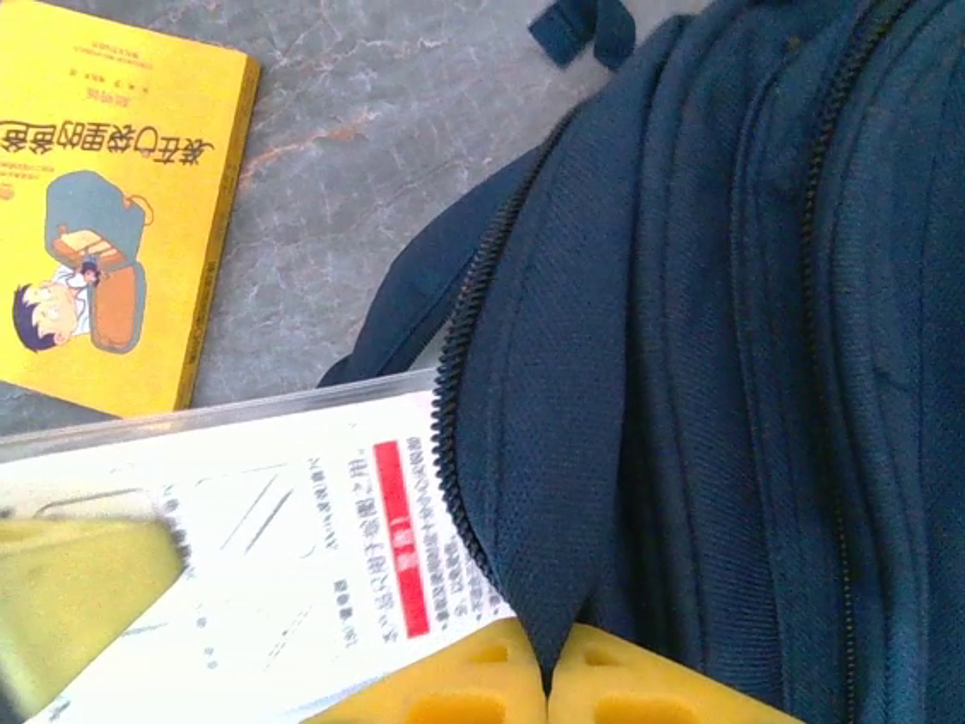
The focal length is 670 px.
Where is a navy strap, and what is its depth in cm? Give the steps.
Location: (564, 29)
Endpoints: (533, 35), (634, 35)
Size in pixels = 634 - 533 = 101 px
True size ≈ 5.1 cm
Distance from the camera = focal length · true size / size in pixels = 670 · 5.1 / 101 = 33.8 cm
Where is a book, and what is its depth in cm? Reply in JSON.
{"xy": [123, 118], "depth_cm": 36.4}
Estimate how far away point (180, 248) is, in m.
0.36
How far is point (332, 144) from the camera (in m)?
0.36
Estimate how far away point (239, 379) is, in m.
0.38
